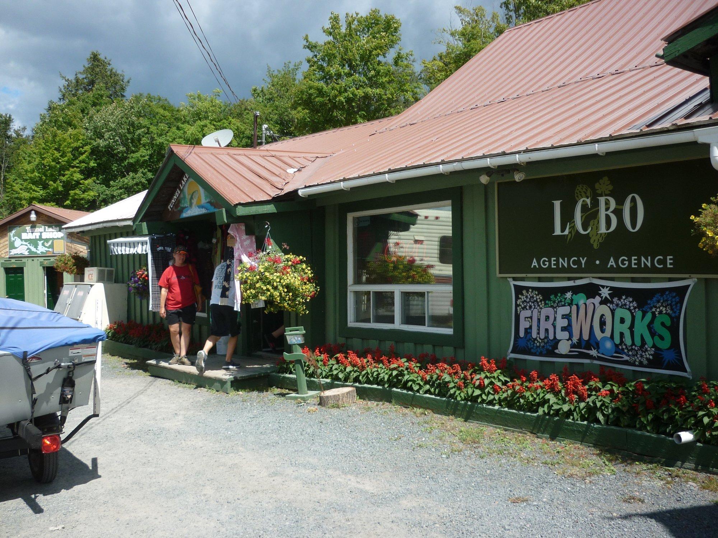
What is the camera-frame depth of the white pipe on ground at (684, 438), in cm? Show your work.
Edges: (673, 439), (694, 435)
Actual size across the view ≈ 16.1 cm
Size in pixels = √((694 - 673)² + (439 - 435)²) = 21 px
Focal length ≈ 600 px
Depth = focal length × actual size / size in pixels = 600 × 16.1 / 21 = 460.0 cm
